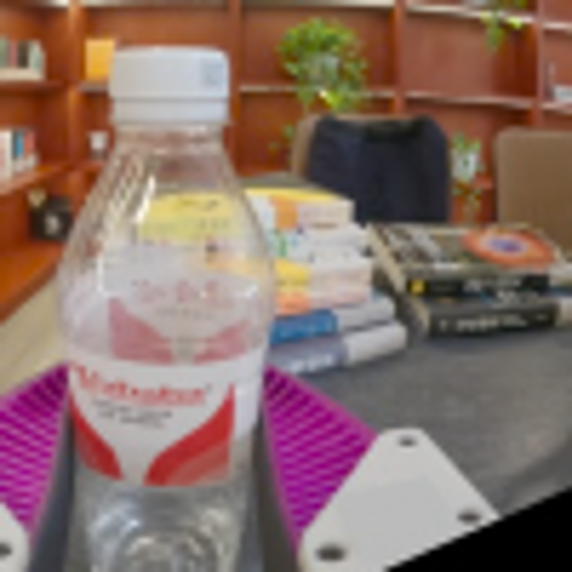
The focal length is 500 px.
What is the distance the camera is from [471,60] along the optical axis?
2327 millimetres

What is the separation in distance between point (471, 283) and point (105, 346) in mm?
427

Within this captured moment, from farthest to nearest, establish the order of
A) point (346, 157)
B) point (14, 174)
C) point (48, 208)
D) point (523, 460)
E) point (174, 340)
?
1. point (48, 208)
2. point (14, 174)
3. point (346, 157)
4. point (523, 460)
5. point (174, 340)

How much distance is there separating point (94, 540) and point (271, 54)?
2458 millimetres

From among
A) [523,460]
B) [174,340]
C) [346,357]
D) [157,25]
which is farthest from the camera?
[157,25]

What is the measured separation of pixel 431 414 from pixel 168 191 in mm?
298

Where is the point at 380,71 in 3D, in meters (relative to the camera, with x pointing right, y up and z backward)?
(0.511, 1.024, -2.312)

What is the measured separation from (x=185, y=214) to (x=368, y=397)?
29.0 centimetres

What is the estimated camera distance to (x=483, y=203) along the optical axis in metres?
2.421

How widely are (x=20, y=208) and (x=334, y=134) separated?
1.947 meters

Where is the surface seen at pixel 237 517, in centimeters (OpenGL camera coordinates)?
(-1.1, -8.1, -15.9)

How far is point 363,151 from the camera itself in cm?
106.6

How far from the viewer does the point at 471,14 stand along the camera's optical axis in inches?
81.87

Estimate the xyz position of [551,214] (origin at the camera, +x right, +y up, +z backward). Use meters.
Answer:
(0.676, 0.128, -1.111)

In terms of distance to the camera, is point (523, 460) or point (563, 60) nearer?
point (523, 460)

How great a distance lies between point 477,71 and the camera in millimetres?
2350

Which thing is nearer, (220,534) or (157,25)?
(220,534)

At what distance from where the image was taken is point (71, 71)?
7.036 feet

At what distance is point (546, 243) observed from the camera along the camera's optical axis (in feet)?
1.842

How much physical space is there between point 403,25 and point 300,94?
0.621 metres

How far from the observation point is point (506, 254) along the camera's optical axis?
52.7cm

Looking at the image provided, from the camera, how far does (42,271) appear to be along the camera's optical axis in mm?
2130

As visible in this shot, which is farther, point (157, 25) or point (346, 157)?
point (157, 25)
